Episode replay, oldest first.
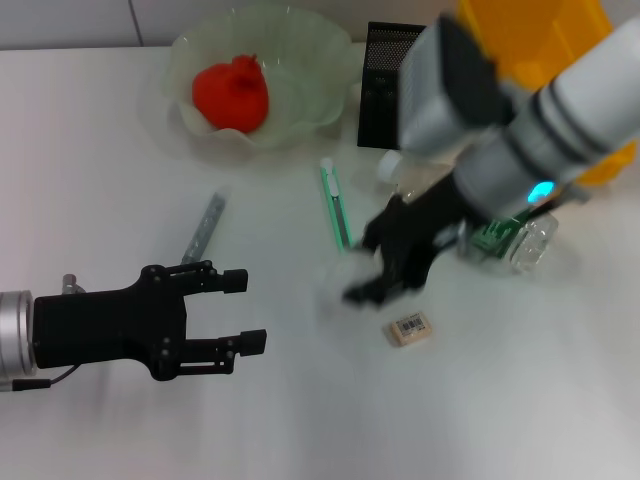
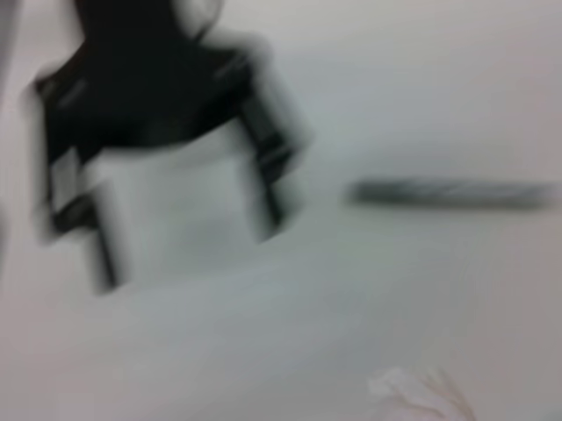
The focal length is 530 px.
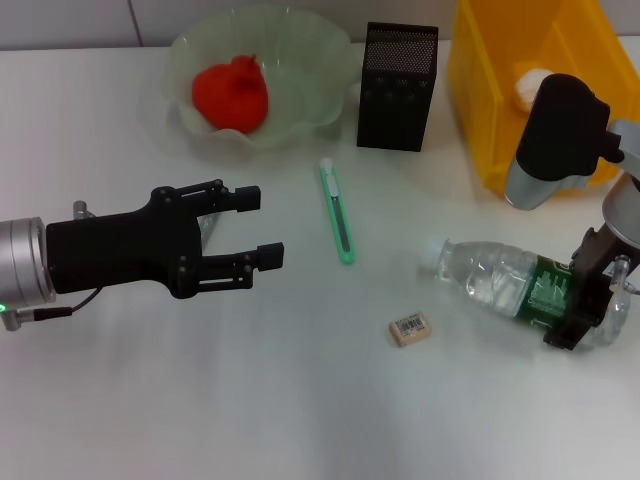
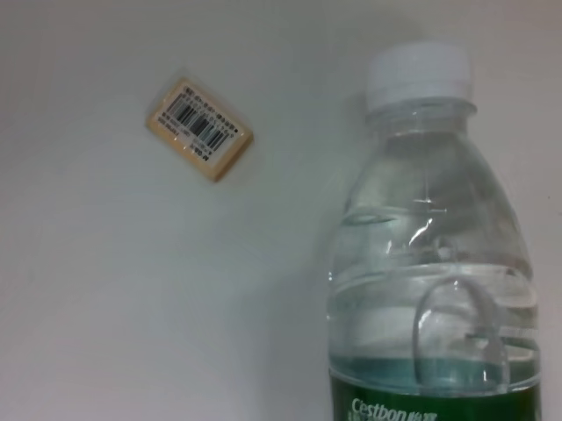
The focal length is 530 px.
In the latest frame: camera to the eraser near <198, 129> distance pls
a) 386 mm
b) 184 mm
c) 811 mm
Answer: b
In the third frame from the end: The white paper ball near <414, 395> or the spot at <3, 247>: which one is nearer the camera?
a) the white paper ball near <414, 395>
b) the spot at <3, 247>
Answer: a
